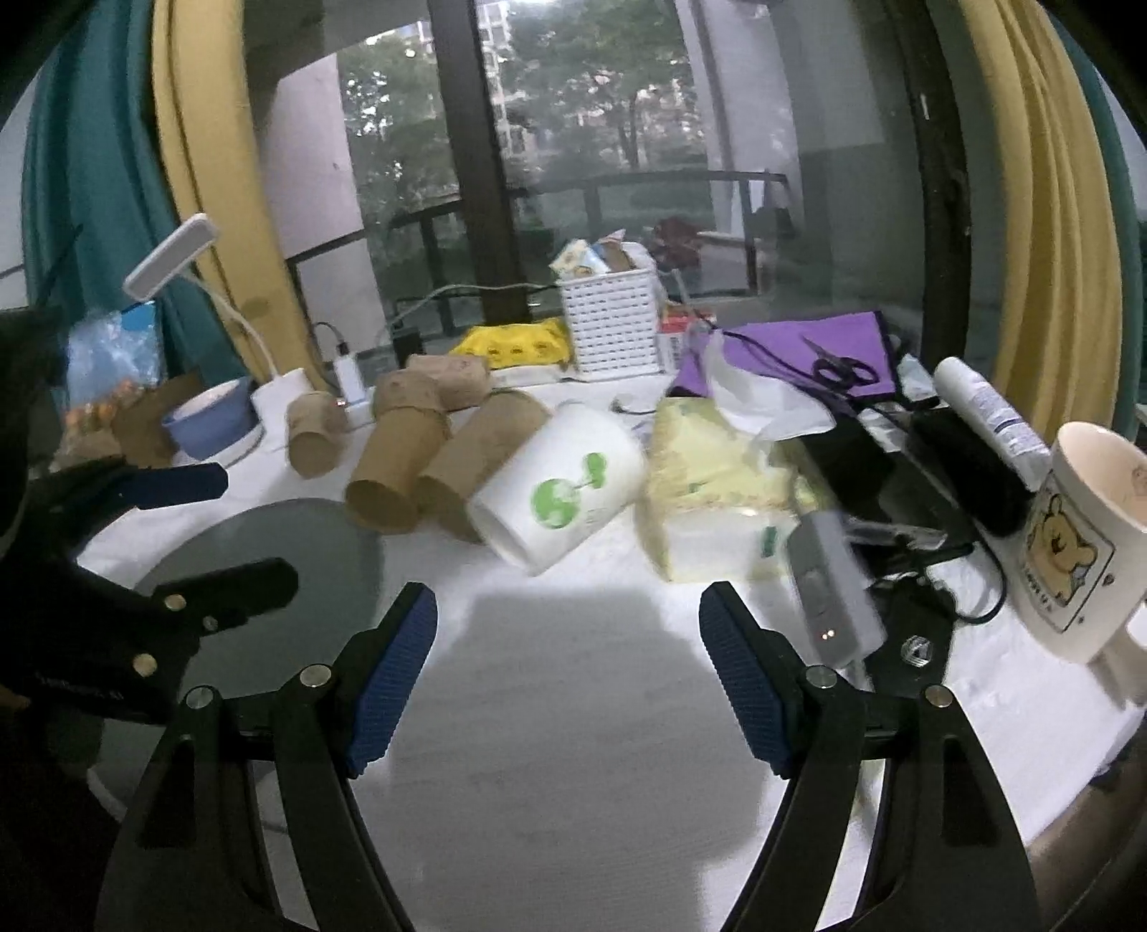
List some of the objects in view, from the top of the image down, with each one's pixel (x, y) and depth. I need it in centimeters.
- white plastic basket: [611, 319]; 44.4 cm
- purple folder: [862, 335]; 34.1 cm
- yellow tissue pack: [546, 341]; 48.0 cm
- black scissors: [837, 373]; 31.7 cm
- brown paper cup: [463, 381]; 45.1 cm
- brown paper cup: [404, 388]; 39.1 cm
- white paper cup: [272, 401]; 51.2 cm
- blue bowl: [222, 414]; 46.2 cm
- brown paper cup: [505, 421]; 27.9 cm
- brown paper cup: [317, 424]; 40.1 cm
- white paper cup: [584, 465]; 22.7 cm
- brown paper cup: [379, 493]; 27.8 cm
- yellow tissue pack: [714, 504]; 18.8 cm
- gray power strip: [843, 622]; 12.2 cm

